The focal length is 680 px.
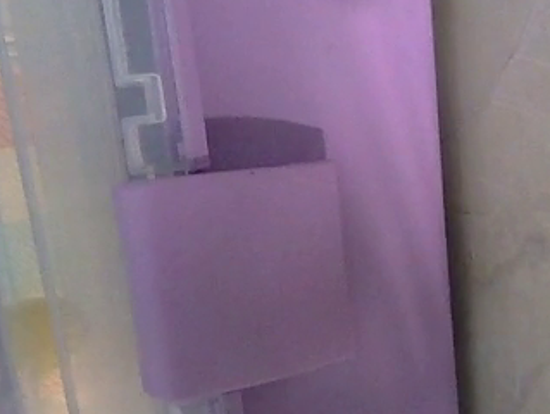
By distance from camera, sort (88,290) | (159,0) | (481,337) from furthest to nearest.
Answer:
(481,337)
(88,290)
(159,0)

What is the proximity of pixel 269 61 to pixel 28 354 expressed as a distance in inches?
3.49

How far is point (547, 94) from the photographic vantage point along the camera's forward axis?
0.490 ft

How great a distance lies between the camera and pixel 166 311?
0.13 m

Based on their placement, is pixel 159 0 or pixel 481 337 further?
pixel 481 337

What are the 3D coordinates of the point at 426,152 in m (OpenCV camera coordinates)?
(0.038, -0.013, 0.169)

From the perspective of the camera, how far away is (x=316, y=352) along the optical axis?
148 millimetres

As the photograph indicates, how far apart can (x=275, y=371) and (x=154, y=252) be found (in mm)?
37

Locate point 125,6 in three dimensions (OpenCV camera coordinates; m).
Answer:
(-0.029, -0.038, 0.139)

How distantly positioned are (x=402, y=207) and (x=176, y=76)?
2.47 inches

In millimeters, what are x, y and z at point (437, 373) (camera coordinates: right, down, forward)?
(43, 44, 175)

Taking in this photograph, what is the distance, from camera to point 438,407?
176mm

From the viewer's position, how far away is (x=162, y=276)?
0.13 m

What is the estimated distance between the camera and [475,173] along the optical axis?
17.7 cm

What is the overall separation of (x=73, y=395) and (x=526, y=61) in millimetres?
133

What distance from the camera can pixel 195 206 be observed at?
13.6 cm

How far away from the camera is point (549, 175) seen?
15.1 cm

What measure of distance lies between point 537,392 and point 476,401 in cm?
2.8

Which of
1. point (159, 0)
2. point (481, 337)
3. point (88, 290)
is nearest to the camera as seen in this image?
point (159, 0)

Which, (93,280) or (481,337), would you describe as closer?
(93,280)

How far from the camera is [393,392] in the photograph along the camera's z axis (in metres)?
0.17

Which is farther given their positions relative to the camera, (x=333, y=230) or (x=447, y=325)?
(x=447, y=325)

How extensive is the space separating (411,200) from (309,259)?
0.119ft
